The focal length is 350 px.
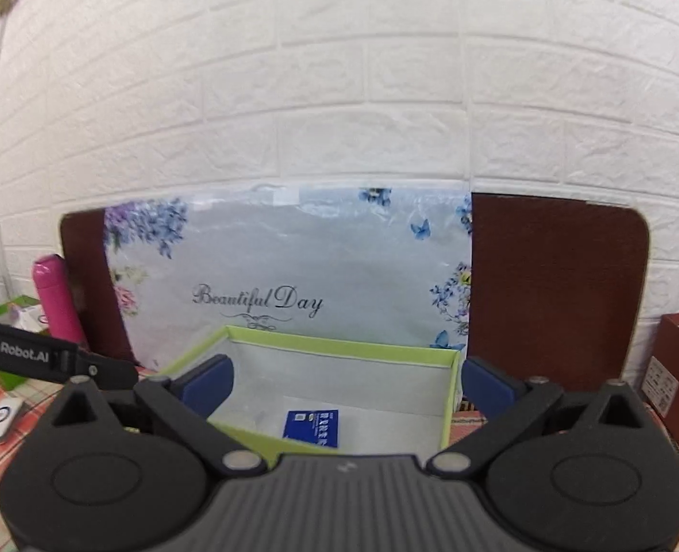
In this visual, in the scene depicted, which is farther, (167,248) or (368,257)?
(167,248)

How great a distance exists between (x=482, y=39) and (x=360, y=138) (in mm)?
170

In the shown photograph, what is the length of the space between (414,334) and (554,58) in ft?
1.094

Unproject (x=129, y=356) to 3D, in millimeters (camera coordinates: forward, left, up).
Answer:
(504, 346, -133)

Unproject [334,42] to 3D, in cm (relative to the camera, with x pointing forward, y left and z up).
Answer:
(31.8, 0.6, 24.5)

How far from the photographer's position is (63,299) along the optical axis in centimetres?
46.1

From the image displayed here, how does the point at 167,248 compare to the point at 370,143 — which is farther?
the point at 167,248

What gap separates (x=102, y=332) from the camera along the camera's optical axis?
1.673ft

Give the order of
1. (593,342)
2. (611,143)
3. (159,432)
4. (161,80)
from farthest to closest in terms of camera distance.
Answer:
(161,80)
(593,342)
(611,143)
(159,432)

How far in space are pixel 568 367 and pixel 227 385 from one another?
0.373 metres

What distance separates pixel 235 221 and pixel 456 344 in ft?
0.895

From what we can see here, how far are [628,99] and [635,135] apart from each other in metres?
0.041

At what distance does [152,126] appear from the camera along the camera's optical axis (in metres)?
0.399

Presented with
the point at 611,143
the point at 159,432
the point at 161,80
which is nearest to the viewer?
the point at 159,432

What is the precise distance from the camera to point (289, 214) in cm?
36.4

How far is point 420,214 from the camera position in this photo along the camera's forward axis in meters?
0.332

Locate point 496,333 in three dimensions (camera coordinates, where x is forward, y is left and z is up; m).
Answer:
(0.346, -0.164, -0.061)

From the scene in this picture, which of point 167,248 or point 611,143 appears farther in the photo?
point 167,248

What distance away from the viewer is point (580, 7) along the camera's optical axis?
0.768ft

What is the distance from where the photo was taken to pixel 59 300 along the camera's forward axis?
45.3 cm

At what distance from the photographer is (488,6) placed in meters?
0.266

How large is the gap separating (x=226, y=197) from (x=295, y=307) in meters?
0.147

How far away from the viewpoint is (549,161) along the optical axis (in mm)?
304
